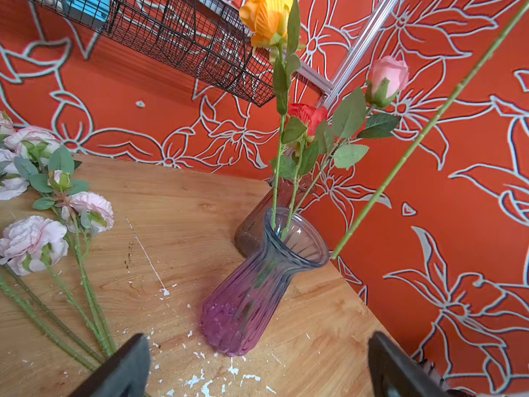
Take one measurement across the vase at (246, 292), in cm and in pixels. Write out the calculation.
Actual span ≈ 22.9 cm
Edge pixels: (206, 340), (308, 222)
Apparent span = √((308 - 206)² + (340 - 222)²) = 156 px
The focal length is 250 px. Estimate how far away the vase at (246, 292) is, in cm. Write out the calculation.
Depth = focal length · actual span / apparent span = 250 · 22.9 / 156 = 36.7 cm
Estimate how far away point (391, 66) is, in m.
0.326
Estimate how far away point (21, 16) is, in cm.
40.0
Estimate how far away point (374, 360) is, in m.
0.085
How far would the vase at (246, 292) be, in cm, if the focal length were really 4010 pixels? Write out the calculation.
Depth = focal length · actual span / apparent span = 4010 · 22.9 / 156 = 588.6 cm
